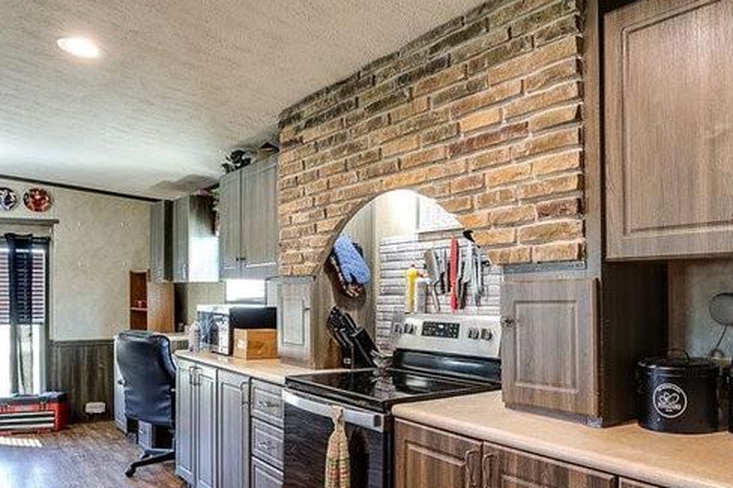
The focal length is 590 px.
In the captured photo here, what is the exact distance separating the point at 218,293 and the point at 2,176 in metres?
2.32

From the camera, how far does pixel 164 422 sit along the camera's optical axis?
4.36 metres

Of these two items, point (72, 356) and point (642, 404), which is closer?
point (642, 404)

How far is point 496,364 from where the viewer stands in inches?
93.9

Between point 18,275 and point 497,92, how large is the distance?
5.71 metres

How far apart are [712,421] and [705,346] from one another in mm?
322

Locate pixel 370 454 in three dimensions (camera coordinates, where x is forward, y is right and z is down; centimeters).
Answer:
(204, 2, 75)

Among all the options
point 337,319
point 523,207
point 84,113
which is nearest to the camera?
point 523,207

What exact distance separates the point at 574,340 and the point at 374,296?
1.69 m

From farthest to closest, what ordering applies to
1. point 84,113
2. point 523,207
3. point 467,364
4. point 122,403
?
1. point 122,403
2. point 84,113
3. point 467,364
4. point 523,207

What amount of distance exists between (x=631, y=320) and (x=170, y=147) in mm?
3776

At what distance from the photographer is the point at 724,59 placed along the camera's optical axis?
4.90 feet

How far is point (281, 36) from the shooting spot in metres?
2.66

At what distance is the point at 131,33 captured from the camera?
109 inches

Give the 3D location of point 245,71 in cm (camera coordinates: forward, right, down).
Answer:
(307, -55, -81)

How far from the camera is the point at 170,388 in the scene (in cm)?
436

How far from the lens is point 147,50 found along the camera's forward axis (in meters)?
2.93

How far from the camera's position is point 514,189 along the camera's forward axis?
2.04m

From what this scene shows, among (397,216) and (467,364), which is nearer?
(467,364)

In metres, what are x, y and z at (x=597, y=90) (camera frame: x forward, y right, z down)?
(1.81, 0.72, -0.47)

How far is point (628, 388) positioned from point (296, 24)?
6.19 ft

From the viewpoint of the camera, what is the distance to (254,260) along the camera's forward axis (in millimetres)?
4130

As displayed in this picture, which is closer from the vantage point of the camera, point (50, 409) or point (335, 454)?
point (335, 454)
